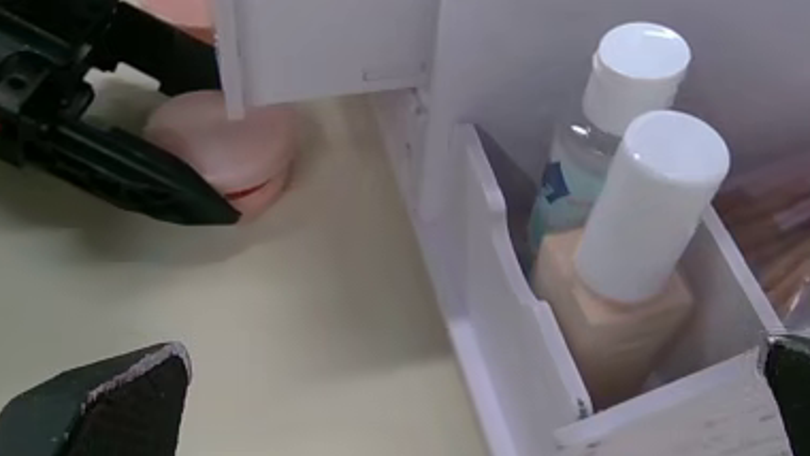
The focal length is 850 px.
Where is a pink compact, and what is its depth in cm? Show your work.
Location: (244, 158)
Opposite edges: (182, 94), (286, 179)
Span in the image = sqrt((286 - 182)^2 + (179 - 94)^2) = 134 px
Real span ≈ 5.1 cm
Distance from the camera = focal length * real span / span in the image = 850 * 5.1 / 134 = 32.4 cm
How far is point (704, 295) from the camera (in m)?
0.223
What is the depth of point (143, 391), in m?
0.089
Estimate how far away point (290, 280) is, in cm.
30.7
